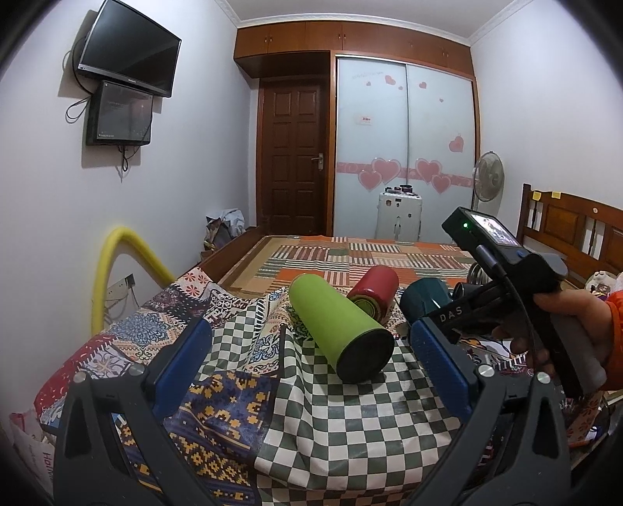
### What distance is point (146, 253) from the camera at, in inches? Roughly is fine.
43

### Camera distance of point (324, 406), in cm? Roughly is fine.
19

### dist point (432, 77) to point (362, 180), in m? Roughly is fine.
1.39

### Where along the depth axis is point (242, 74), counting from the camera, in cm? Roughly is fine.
213

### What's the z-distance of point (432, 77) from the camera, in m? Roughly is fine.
1.72

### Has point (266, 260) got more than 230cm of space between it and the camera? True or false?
false

